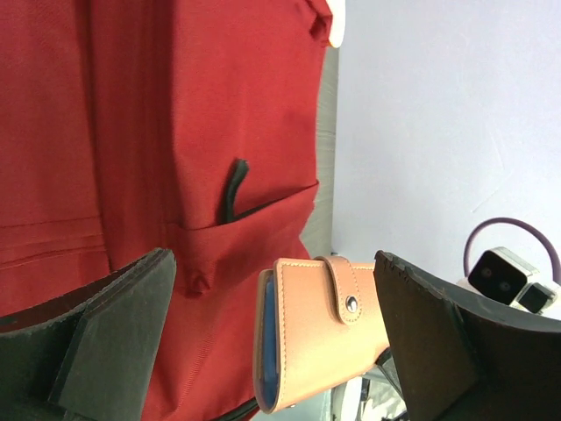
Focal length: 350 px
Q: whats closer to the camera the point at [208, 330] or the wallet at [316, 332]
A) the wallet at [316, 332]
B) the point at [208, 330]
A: A
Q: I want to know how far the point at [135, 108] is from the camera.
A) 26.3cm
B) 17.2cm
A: B
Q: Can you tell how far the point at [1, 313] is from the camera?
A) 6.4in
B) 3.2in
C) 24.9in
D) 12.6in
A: A
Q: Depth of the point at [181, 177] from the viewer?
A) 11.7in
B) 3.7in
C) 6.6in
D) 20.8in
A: C
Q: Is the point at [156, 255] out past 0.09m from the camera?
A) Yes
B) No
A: A
